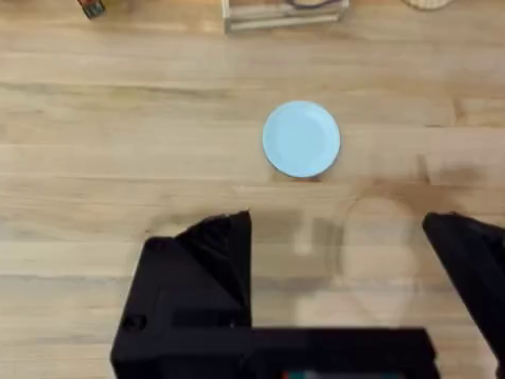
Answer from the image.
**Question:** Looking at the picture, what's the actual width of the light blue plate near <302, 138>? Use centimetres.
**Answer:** Approx. 11.2 centimetres.

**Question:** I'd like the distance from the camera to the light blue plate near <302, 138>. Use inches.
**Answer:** Approx. 22.3 inches.

